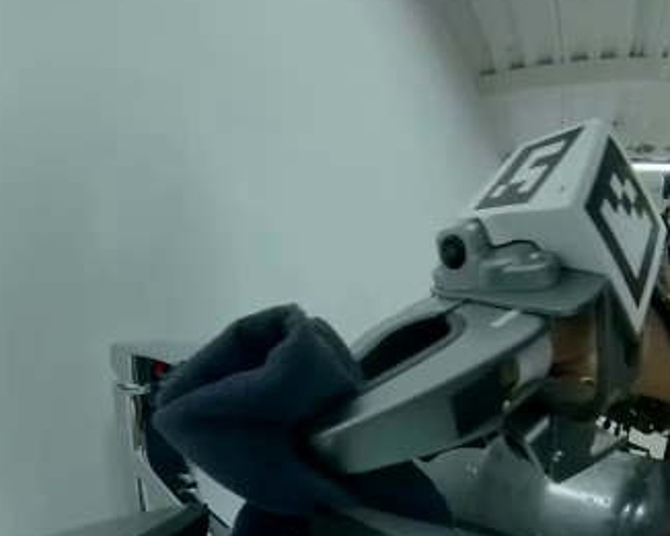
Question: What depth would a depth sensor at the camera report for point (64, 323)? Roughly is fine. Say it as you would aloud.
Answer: Sixteen centimetres.

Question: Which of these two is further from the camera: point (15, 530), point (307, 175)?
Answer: Point (307, 175).

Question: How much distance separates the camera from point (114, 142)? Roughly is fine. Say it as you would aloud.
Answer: Twenty-one centimetres.

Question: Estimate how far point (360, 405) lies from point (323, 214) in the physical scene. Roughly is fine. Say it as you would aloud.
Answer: Thirty-six centimetres.

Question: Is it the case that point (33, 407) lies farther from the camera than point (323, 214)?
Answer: No.

